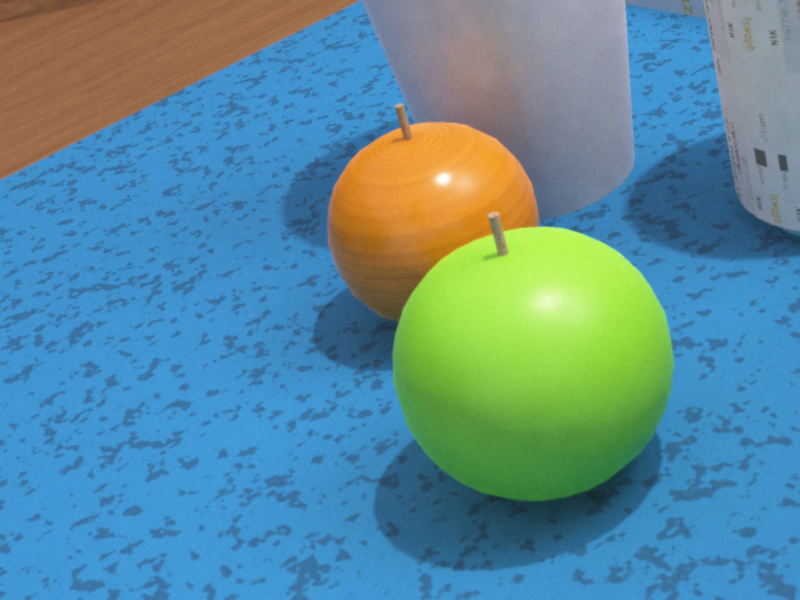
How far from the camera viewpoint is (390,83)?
61.5 cm

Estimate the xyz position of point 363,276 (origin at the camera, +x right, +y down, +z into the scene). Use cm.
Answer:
(-1.0, -0.6, 42.5)

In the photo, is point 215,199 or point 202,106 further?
point 202,106

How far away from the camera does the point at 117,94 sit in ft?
8.618

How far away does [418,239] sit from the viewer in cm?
41.3

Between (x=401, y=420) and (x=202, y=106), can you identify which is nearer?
(x=401, y=420)

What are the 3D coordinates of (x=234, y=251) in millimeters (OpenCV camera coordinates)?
(-56, -16, 524)

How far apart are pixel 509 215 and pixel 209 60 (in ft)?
7.519

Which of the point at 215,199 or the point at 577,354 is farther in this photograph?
the point at 215,199

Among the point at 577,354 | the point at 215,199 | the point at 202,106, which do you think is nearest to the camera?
the point at 577,354

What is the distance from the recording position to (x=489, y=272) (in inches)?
13.61

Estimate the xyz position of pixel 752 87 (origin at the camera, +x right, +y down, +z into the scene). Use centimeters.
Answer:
(9.4, -5.7, 41.5)

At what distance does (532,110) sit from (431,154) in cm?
5.5

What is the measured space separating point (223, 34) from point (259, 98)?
7.089 ft

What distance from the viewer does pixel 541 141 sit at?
1.539 ft

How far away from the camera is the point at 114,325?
50.1 cm

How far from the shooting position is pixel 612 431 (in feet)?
1.115

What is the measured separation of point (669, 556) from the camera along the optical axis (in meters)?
0.341

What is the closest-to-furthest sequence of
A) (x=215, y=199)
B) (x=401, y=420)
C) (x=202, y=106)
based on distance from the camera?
(x=401, y=420) → (x=215, y=199) → (x=202, y=106)

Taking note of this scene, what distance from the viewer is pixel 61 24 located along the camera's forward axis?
10.014ft

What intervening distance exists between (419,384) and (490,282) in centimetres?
2.8

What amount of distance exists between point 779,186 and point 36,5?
2.893 meters

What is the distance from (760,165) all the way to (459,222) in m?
0.086
